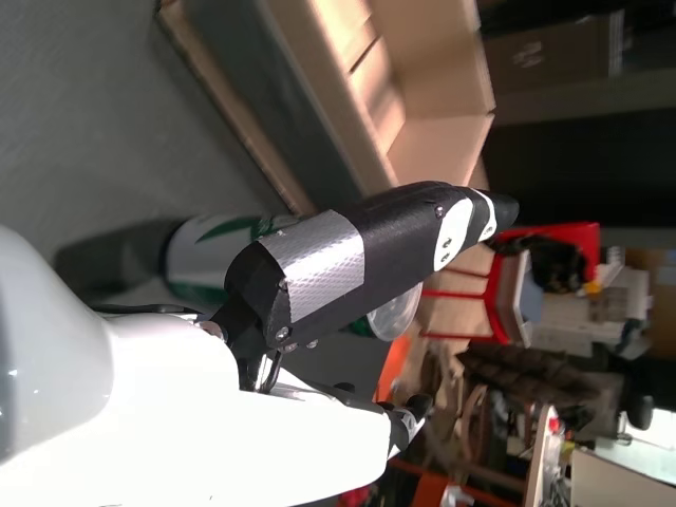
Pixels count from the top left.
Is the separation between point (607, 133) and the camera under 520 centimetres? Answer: yes
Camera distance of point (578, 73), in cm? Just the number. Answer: 213.9
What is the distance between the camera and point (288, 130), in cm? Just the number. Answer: 24.1
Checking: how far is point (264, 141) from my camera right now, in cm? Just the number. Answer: 25.9
